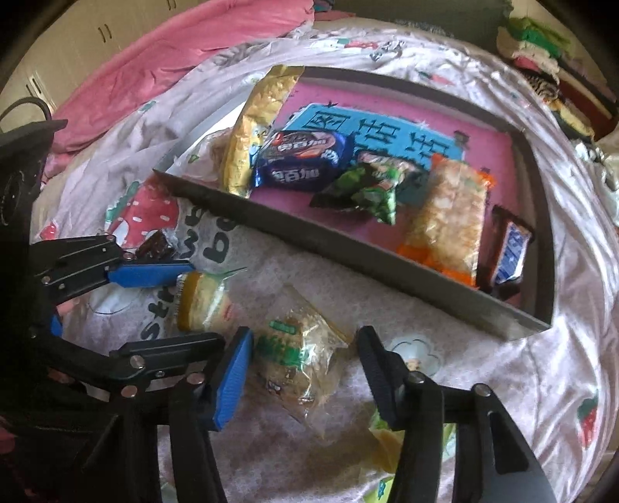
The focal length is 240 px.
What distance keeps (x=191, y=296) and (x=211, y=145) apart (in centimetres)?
11.3

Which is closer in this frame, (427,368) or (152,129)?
(427,368)

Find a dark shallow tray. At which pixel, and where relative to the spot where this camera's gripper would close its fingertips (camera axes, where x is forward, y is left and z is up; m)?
(348, 255), offset (-0.006, -0.021, 0.045)

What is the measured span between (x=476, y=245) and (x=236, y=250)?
0.14 m

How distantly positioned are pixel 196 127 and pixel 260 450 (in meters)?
0.26

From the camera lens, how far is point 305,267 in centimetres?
13.9

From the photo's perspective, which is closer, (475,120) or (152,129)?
(475,120)

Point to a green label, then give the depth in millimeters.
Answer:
(298, 360), 98 millimeters

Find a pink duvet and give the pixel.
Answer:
[174, 53]

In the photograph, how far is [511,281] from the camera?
9.4 centimetres

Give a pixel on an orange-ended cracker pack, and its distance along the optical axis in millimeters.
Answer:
(448, 220), 111 millimeters

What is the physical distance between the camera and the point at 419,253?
0.367ft

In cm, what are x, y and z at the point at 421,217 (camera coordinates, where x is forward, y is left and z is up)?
(11.7, -6.2, 2.9)

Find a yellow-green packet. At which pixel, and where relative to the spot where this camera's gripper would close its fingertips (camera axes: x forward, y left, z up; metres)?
[387,437], offset (-0.042, -0.037, -0.042)

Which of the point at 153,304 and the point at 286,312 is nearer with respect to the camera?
the point at 286,312

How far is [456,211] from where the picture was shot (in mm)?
113

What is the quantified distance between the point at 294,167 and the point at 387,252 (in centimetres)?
8.0

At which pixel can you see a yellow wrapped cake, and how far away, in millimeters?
[201, 302], 119 millimeters

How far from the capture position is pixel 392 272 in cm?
11.6

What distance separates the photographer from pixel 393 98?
0.21m

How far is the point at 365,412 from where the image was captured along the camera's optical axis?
106mm

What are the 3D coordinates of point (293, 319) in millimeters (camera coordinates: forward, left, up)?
(108, 6, -23)

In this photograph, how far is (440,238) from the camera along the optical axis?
0.11m
